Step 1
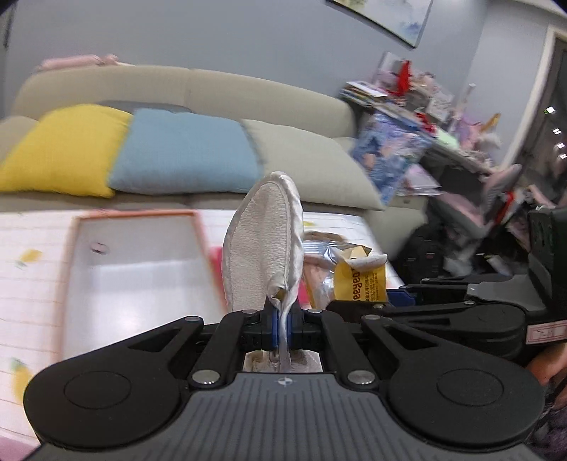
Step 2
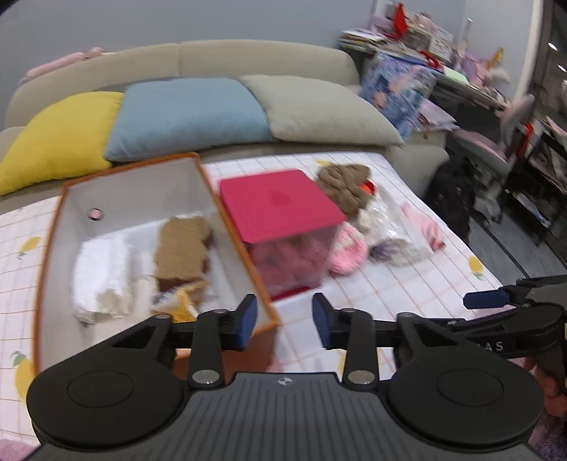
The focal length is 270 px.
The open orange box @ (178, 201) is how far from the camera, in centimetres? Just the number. 40.1
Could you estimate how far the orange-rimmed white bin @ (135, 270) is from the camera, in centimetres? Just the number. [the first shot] 42.7
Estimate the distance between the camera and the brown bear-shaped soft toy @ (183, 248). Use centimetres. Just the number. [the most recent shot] 33.1
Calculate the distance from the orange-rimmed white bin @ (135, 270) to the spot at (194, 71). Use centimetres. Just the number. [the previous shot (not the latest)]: 107.1
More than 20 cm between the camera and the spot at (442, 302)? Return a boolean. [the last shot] True
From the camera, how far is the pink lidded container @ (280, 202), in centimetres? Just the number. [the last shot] 28.9
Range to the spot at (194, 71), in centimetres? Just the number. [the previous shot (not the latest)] 104.6
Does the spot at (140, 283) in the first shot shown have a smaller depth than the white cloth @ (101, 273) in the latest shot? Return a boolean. False
